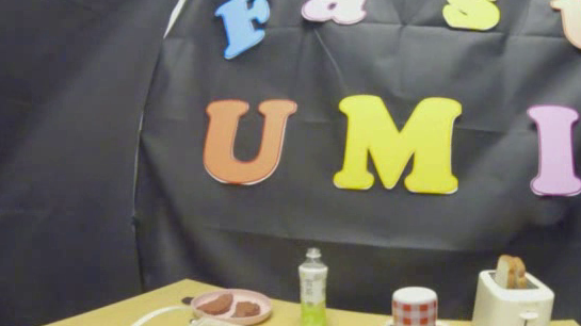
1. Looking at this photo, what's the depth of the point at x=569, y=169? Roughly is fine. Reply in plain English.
Roughly 28 inches.
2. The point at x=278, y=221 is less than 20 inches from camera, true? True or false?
false
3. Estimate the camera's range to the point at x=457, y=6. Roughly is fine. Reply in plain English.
About 36 inches from the camera.
